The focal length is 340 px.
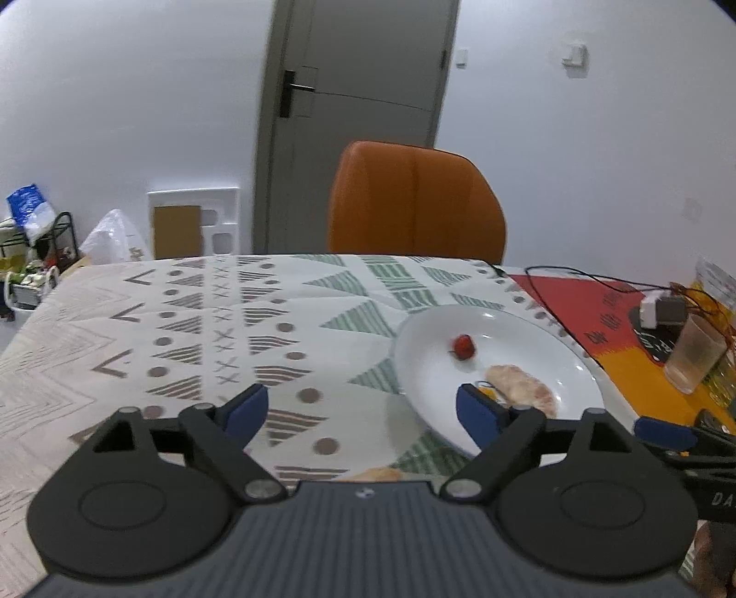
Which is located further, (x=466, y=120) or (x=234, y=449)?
(x=466, y=120)

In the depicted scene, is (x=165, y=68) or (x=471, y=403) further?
(x=165, y=68)

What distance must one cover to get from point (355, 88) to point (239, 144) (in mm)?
595

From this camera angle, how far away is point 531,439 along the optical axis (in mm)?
76

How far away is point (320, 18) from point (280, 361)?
159.2cm

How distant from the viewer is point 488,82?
3.772 feet

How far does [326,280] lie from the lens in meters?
0.423

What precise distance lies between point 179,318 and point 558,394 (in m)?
0.388

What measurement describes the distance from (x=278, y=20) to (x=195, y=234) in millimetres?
1083

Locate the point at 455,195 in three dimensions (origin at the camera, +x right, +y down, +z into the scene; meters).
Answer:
(0.224, -0.277, 0.791)

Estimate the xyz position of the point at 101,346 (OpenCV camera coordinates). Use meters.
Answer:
(-0.255, 0.038, 0.259)

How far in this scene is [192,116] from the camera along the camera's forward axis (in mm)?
1212

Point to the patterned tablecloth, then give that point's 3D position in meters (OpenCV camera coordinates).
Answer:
(207, 322), at (-0.158, 0.015, 0.320)

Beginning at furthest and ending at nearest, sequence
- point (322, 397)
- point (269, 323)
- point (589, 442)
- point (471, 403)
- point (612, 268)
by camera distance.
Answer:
point (612, 268), point (269, 323), point (322, 397), point (471, 403), point (589, 442)

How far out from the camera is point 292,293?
38.6cm

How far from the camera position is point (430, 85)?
1435mm

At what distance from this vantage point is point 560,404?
0.277 meters

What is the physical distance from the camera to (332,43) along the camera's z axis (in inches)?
47.53
